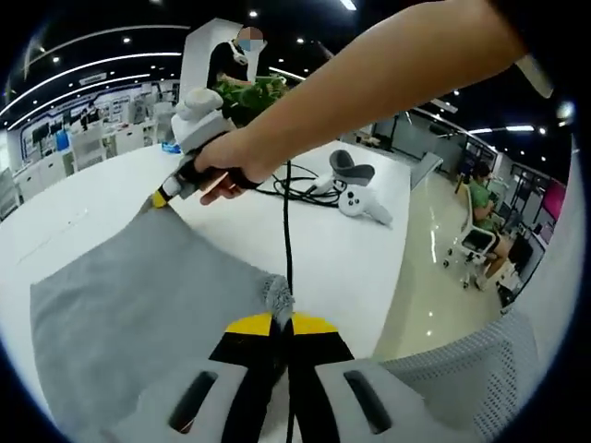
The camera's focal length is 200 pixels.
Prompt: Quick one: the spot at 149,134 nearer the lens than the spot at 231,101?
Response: No

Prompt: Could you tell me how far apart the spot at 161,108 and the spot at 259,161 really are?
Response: Approximately 3490 mm

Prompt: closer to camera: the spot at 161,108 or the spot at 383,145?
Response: The spot at 161,108

